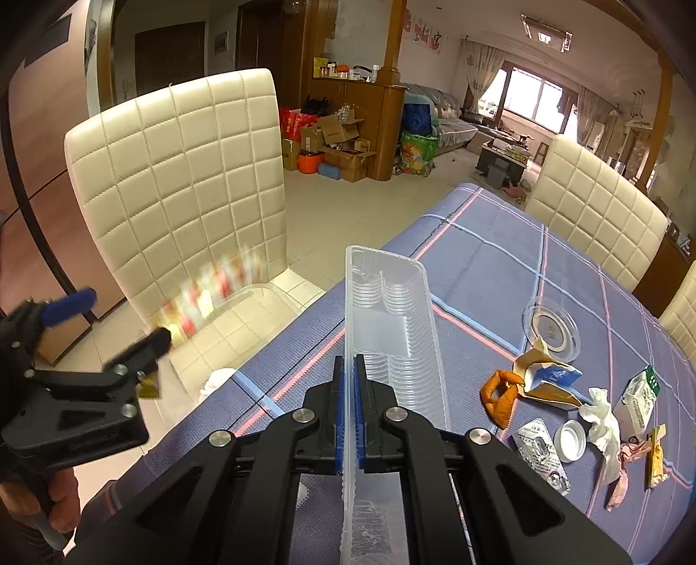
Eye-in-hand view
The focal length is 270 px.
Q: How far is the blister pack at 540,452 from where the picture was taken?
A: 13.4 cm.
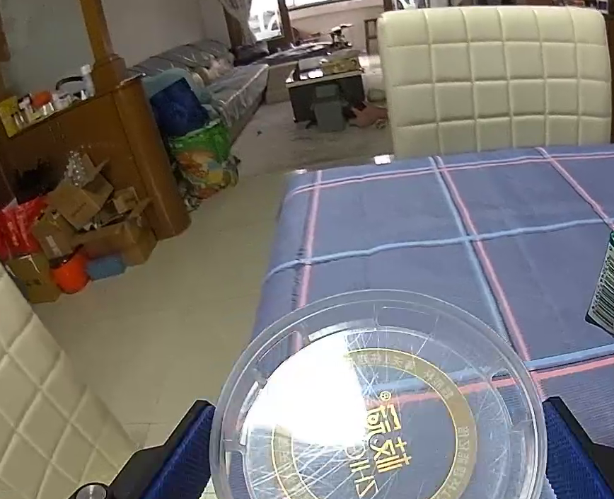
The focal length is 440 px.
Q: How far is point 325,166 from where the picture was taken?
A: 262.7 cm.
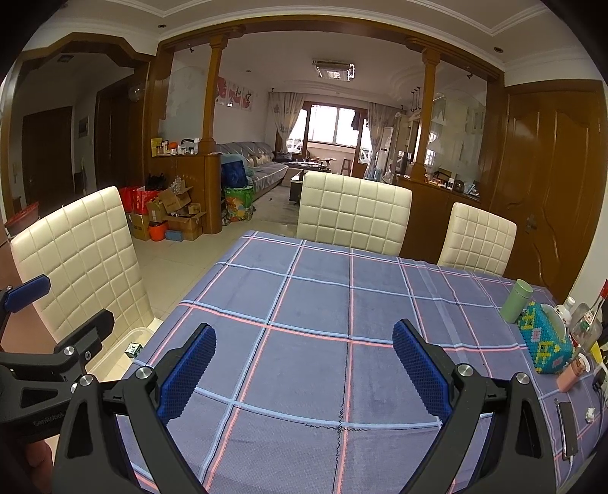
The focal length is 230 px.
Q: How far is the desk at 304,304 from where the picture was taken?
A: 47.0 cm.
